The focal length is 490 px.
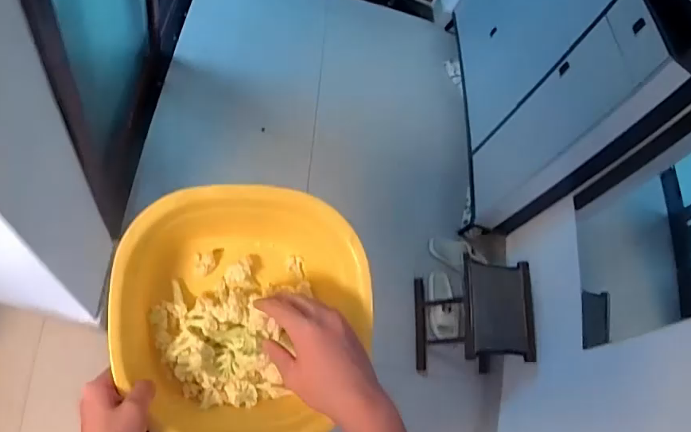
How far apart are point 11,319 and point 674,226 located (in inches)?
120.81

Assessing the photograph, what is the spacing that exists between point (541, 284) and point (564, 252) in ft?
0.42

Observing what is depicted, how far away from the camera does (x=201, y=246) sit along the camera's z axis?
1.863ft

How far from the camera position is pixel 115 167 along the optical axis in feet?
4.95

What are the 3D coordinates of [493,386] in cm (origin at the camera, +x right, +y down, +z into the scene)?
(54.3, 56.4, 158.9)

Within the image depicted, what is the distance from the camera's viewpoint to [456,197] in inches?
74.05

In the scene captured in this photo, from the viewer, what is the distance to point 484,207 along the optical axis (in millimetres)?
1764

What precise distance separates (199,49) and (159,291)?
161.8 centimetres

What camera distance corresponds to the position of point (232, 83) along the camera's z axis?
73.50 inches

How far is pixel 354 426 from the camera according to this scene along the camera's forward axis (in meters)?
0.42

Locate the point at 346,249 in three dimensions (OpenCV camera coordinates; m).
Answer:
(0.001, 0.036, 0.535)

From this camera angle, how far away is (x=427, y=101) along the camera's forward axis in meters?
2.05

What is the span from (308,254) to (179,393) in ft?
0.75

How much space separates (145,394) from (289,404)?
0.18 metres

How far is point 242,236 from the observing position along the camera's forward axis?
58.4cm

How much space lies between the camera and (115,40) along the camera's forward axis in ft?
4.37

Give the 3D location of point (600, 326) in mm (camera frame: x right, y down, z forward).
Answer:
(888, 330, 1474)

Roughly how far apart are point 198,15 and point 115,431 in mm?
1971
